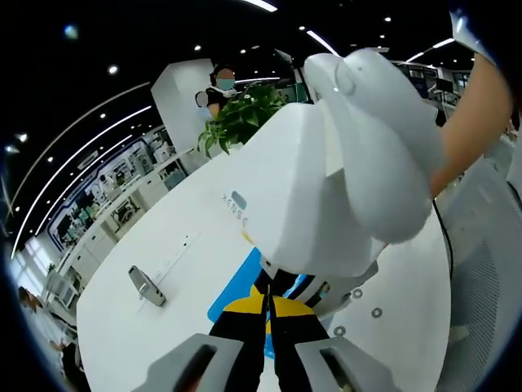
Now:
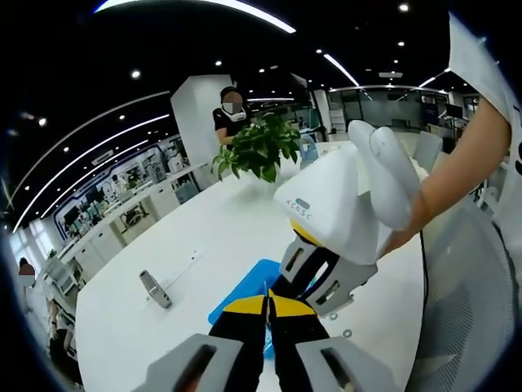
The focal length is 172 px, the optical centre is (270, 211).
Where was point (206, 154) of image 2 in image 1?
[192, 139]
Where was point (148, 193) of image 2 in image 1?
[136, 186]
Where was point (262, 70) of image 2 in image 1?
[243, 51]
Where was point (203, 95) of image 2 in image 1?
[184, 81]
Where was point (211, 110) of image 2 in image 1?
[193, 95]
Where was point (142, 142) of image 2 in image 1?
[126, 138]
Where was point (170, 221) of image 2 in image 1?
[159, 209]
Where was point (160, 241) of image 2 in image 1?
[149, 232]
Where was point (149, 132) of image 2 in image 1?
[132, 127]
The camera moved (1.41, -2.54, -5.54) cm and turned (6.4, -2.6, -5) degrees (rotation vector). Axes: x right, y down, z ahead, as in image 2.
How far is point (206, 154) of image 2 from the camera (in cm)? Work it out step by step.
Match in image 1: (192, 139)
Lens distortion: too large to triangulate
Depth ≈ 285.7 cm
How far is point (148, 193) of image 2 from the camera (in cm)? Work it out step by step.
Match in image 1: (136, 186)
Lens distortion: too large to triangulate
Depth ≈ 207.7 cm
